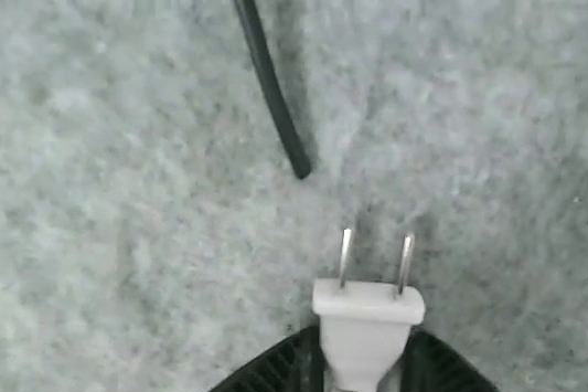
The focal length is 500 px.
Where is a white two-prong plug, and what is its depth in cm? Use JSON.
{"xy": [369, 317], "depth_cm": 11.6}
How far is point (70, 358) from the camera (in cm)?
13.6
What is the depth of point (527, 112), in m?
0.12
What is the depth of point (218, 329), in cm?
13.8
